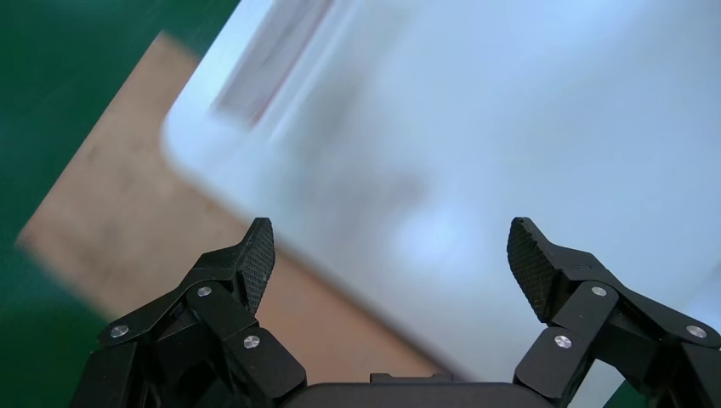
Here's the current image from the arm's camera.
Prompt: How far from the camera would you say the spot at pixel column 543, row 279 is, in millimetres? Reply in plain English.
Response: 127 mm.

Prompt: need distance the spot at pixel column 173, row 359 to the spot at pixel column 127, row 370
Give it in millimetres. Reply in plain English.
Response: Best guess: 19 mm.

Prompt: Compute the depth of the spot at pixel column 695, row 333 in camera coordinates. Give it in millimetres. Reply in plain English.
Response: Estimated at 89 mm.

